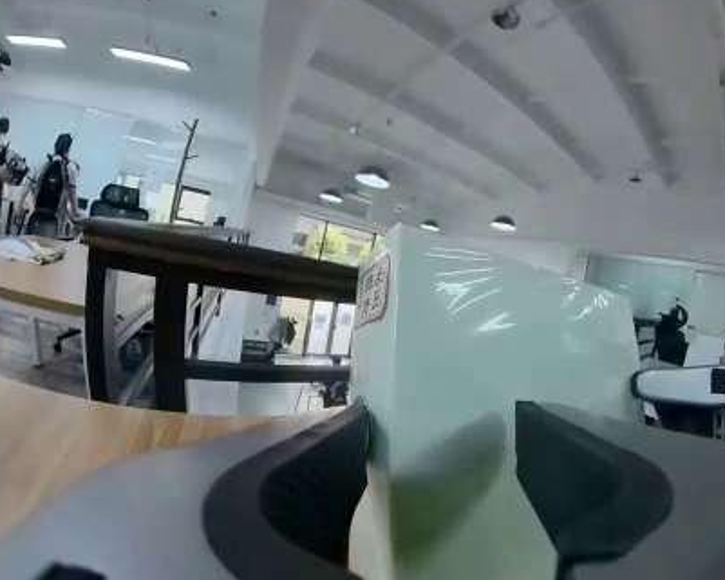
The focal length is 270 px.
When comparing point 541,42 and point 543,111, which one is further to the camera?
point 543,111

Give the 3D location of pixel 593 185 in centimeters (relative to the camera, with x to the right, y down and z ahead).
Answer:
(485.2, -227.7, 423.8)

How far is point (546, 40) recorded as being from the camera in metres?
1.818

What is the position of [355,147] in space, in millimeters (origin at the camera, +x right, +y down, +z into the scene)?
(-287, -3246, 5926)

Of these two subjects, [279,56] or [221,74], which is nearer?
[279,56]

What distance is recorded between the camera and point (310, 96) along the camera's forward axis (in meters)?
4.437

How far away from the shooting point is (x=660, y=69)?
120.9cm

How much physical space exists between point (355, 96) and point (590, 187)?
204.49 inches

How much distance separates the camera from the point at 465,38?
7.353ft

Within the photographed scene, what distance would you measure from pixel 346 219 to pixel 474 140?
421.6 centimetres

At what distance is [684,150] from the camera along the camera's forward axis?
1966mm

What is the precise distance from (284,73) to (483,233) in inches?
252.61

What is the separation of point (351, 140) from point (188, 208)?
4165 mm

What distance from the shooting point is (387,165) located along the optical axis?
6481mm

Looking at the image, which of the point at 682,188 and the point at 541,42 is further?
the point at 682,188

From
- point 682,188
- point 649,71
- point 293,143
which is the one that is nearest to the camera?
point 649,71

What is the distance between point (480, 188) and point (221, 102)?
237.13 inches

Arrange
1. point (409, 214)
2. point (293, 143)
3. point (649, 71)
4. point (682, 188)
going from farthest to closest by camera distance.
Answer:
point (409, 214), point (293, 143), point (682, 188), point (649, 71)

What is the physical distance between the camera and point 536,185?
5.304 meters

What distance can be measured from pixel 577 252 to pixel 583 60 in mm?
4376

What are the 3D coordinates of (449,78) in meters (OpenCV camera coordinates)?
(1.061, -3.021, 3.118)

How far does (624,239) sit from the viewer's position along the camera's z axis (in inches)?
148.03

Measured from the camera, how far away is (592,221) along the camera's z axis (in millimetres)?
4353
